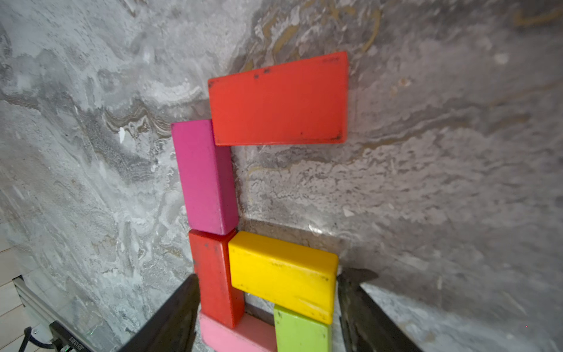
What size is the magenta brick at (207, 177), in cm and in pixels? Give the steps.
Actual size ≈ 6.0 cm
Edge pixels: (196, 120), (218, 234)
Apparent size = √((218 - 196)² + (234 - 120)²) = 116 px
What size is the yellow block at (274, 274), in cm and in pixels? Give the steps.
Actual size ≈ 5.9 cm
Edge pixels: (230, 263), (334, 290)
Apparent size = √((334 - 230)² + (290 - 263)²) = 107 px
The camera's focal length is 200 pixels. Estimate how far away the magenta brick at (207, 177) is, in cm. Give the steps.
Depth = focal length · actual size / apparent size = 200 · 6.0 / 116 = 10.3 cm
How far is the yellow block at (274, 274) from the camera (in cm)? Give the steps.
Depth = focal length · actual size / apparent size = 200 · 5.9 / 107 = 11.0 cm
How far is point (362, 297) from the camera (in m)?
0.075
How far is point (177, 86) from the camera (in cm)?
11.8
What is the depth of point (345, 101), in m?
0.070
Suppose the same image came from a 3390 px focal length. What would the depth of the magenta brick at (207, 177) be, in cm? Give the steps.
Depth = focal length · actual size / apparent size = 3390 · 6.0 / 116 = 175.3 cm
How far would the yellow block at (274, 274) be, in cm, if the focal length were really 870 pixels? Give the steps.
Depth = focal length · actual size / apparent size = 870 · 5.9 / 107 = 48.0 cm
